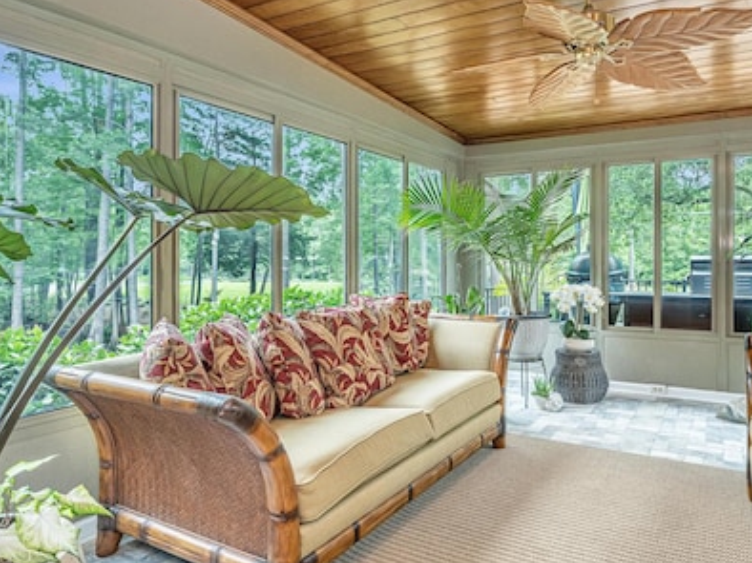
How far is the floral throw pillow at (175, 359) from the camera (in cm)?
190.5
